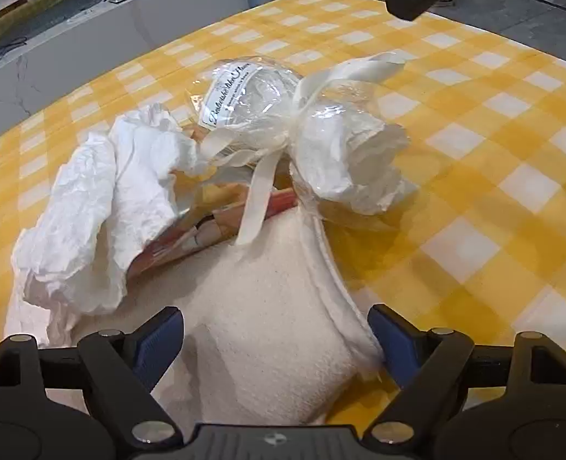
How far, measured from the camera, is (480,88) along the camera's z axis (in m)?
0.262

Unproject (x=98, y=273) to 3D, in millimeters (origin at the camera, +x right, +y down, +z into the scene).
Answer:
(-76, 18, 155)

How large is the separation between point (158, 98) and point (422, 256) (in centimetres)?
27.3

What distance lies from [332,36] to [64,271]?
33.1 centimetres

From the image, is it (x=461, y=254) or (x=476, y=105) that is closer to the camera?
(x=461, y=254)

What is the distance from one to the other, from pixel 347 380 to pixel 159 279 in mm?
99

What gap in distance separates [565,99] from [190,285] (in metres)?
0.286

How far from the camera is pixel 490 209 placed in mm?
190

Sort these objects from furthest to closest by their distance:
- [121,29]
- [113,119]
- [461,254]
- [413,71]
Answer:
[121,29]
[113,119]
[413,71]
[461,254]

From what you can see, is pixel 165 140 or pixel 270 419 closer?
pixel 270 419

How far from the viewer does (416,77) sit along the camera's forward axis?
0.288 metres

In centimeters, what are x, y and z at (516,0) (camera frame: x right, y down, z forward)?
(111.9, -107.4, 148.2)

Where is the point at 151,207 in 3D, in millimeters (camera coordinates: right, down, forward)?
(-55, -9, 166)

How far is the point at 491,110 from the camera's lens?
0.798 ft

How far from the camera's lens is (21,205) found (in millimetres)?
278

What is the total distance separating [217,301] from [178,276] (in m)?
0.027

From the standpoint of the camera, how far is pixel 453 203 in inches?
7.81

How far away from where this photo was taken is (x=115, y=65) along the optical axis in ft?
4.607

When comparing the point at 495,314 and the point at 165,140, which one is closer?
the point at 495,314

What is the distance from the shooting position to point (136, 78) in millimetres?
387

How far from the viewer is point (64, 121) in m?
0.360

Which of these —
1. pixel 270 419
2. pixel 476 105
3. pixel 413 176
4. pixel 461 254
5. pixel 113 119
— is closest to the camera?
pixel 270 419

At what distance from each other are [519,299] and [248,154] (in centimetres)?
14.1
